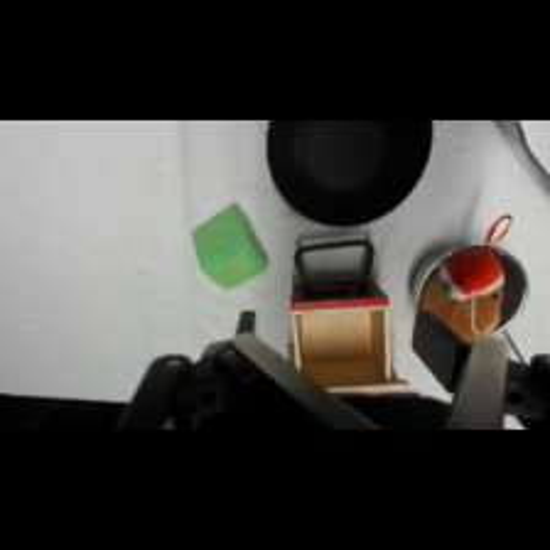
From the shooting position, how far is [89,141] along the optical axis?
15.82 inches

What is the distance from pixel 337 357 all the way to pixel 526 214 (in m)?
0.32

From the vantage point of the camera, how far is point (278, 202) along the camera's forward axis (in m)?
0.41

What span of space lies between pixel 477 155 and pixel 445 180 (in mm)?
44

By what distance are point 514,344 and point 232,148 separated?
1.614 feet

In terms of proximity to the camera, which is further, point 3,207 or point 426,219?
point 3,207

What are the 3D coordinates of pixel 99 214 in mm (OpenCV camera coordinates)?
(-258, -94, 433)

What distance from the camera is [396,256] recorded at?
414mm

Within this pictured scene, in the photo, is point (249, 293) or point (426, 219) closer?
point (426, 219)

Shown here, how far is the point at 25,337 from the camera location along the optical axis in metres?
0.52

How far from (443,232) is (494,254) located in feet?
0.21

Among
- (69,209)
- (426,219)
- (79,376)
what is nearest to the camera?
(426,219)

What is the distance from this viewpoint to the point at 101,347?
1.664 ft

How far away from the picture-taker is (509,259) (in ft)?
1.19

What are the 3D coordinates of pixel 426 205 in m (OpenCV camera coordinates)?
(0.197, -0.097, 0.390)

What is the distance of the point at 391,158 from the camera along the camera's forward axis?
36.6 centimetres

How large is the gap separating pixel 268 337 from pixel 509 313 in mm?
328

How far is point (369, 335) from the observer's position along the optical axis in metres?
0.45

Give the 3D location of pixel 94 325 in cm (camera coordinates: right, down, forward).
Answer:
(-30.2, 7.8, 49.4)

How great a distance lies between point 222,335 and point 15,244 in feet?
1.14

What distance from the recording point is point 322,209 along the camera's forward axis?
36.9 centimetres

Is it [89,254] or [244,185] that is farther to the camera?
[89,254]

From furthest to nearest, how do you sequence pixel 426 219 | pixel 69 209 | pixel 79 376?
1. pixel 79 376
2. pixel 69 209
3. pixel 426 219
